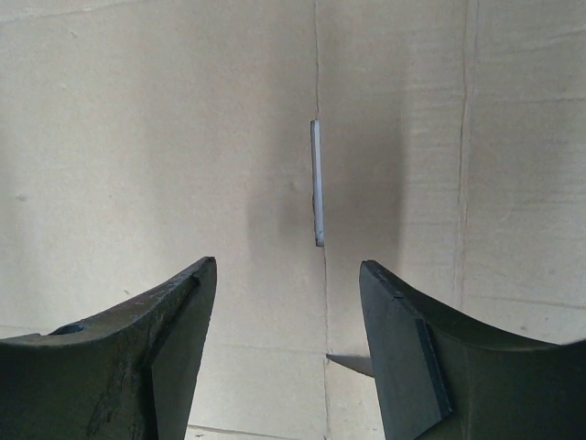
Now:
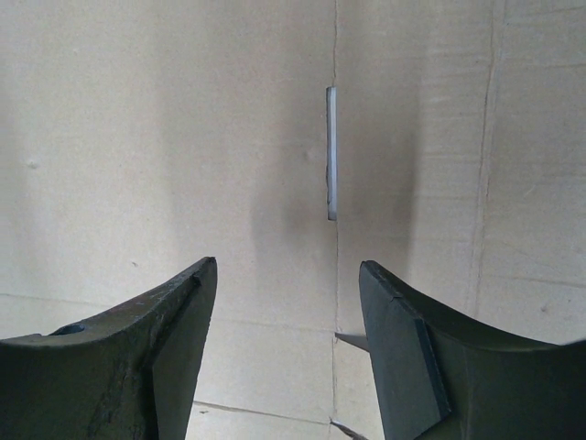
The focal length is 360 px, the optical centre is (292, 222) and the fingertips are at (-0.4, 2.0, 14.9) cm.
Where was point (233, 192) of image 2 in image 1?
[223, 221]
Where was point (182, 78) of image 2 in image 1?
[170, 112]
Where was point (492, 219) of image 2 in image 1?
[471, 243]
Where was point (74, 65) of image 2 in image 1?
[62, 100]
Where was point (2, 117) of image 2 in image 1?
out of view
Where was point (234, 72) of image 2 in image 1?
[221, 106]
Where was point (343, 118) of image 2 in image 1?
[327, 150]
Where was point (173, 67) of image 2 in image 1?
[161, 101]
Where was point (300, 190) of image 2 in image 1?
[287, 218]
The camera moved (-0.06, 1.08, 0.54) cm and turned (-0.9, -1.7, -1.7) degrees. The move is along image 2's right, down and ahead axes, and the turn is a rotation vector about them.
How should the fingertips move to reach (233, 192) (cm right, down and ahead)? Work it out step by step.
In image 1: (223, 221)
Lens distortion: small
With the camera's turn undone = (223, 221) rotated by (0.9, 1.7, 1.7) degrees = (234, 213)
Parallax in y = 213 - 192 = 21 px
Pixels from centre = 213 - 222 = -9 px
Depth = (focal length · move down - pixels from centre · move ahead) / parallax = (360 · 1.08 - (-9) · 0.54) / 21 = (388.8 - (-4.86)) / 21 = 393.66 / 21 = 18.7 cm
Right of the camera = (x - centre x) · depth / focal length = (233 - 292) · 18.7 / 360 = -3.1 cm
Down from the camera = (y - centre y) · depth / focal length = (192 - 222) · 18.7 / 360 = -1.6 cm
From the fingertips = (right, down, depth) - fingertips = (-3.1, -1.6, 18.7) - (-0.4, 2.0, 14.9) = (-2.7, -3.6, 3.8) cm
Would the fingertips close on that exact spot? no
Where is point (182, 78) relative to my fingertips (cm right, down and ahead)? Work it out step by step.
In image 1: (170, 112)
Lens distortion: small
With the camera's turn undone = (170, 112) rotated by (0.9, 1.7, 1.7) degrees = (185, 103)
Parallax in y = 103 - 78 = 25 px
Pixels from centre = 103 - 222 = -119 px
Depth = (focal length · move down - pixels from centre · move ahead) / parallax = (360 · 1.08 - (-119) · 0.54) / 25 = (388.8 - (-64.26)) / 25 = 453.06 / 25 = 18.1 cm
Right of the camera = (x - centre x) · depth / focal length = (182 - 292) · 18.1 / 360 = -5.5 cm
Down from the camera = (y - centre y) · depth / focal length = (78 - 222) · 18.1 / 360 = -7.2 cm
From the fingertips = (right, down, depth) - fingertips = (-5.5, -7.2, 18.1) - (-0.4, 2.0, 14.9) = (-5.1, -9.2, 3.2) cm
Would the fingertips close on that exact spot? no
